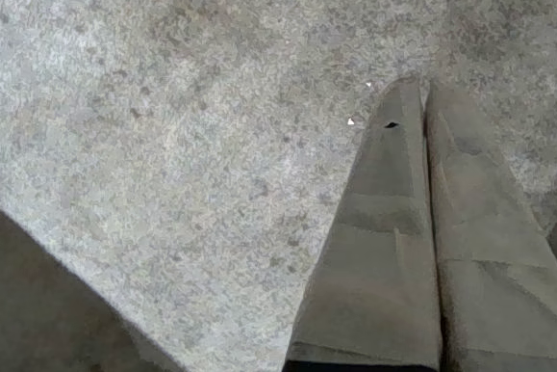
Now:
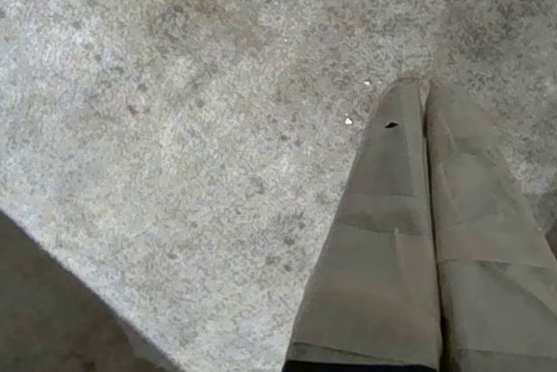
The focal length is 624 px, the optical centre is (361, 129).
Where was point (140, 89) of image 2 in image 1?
[143, 92]
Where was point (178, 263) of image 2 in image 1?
[183, 265]
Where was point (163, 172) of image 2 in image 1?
[166, 175]
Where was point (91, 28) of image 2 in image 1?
[94, 32]
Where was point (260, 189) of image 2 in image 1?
[263, 190]
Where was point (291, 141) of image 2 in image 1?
[293, 142]
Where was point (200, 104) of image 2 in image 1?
[203, 107]
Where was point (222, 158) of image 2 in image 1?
[225, 160]
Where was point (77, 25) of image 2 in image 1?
[80, 29]
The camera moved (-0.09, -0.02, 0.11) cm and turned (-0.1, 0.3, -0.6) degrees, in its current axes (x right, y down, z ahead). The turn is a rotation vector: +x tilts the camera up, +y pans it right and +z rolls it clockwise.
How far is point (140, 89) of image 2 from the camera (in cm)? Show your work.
Same point in image 1: (143, 92)
Lens distortion: small
With the camera's turn undone = (143, 92) rotated by (0.1, -0.3, 0.6) degrees = (140, 89)
Parallax in x = 140 - 140 = 0 px, too small to triangulate
Depth: about 45.1 cm
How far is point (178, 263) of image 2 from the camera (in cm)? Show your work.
Same point in image 1: (183, 265)
Lens distortion: small
With the camera's turn undone = (183, 265) rotated by (0.1, -0.3, 0.6) degrees = (178, 262)
Parallax in y = 262 - 263 = -1 px, too small to triangulate
Depth: about 51.2 cm
